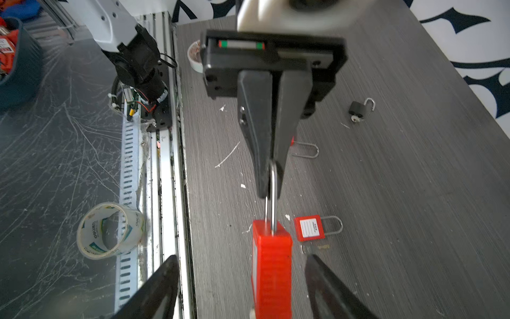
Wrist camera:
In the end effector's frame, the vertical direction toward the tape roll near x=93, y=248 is down.
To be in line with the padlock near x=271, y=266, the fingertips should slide 0.017 meters right.
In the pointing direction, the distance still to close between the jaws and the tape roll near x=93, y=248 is 0.154 meters.
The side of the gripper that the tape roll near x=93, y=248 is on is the left.
